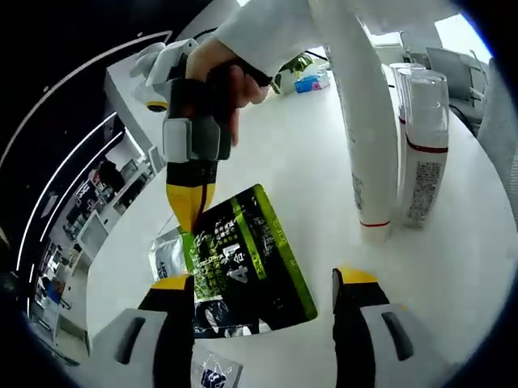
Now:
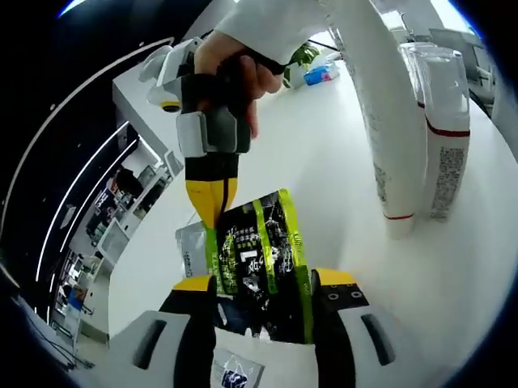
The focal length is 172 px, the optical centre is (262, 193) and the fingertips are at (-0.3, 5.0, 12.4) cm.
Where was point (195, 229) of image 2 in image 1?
[170, 237]
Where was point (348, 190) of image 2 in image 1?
[327, 196]
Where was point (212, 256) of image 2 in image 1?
[190, 258]
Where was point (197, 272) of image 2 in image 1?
[174, 273]
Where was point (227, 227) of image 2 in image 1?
[204, 228]
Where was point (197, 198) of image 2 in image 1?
[176, 201]
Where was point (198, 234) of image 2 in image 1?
[174, 242]
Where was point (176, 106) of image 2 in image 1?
[163, 107]
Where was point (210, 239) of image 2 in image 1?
[187, 243]
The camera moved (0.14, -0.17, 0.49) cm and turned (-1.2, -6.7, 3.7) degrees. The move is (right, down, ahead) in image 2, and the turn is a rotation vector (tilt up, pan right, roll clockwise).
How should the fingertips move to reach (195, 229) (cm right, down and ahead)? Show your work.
In image 1: (170, 237)
Lens distortion: too large to triangulate
Estimated depth ≈ 16.3 cm
Right of the camera ≈ -6.8 cm
Down from the camera ≈ 3.6 cm
Offset = (right, down, depth) - fingertips = (-6.8, 3.6, 16.3) - (-0.3, 5.0, 12.4) = (-6.5, -1.4, 3.9) cm
Between the fingers? no
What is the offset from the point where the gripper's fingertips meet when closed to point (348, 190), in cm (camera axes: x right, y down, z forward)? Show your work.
In image 1: (327, 196)
Lens distortion: small
Corrected for the turn = (327, 196) rotated by (1.2, 6.7, -3.7) degrees = (351, 187)
Shift in x = 351 - 348 = 3 px, too small to triangulate
Estimated depth ≈ 16.6 cm
Right of the camera ≈ 9.2 cm
Down from the camera ≈ -0.4 cm
Offset = (right, down, depth) - fingertips = (9.2, -0.4, 16.6) - (-0.3, 5.0, 12.4) = (9.5, -5.4, 4.2) cm
Between the fingers? no
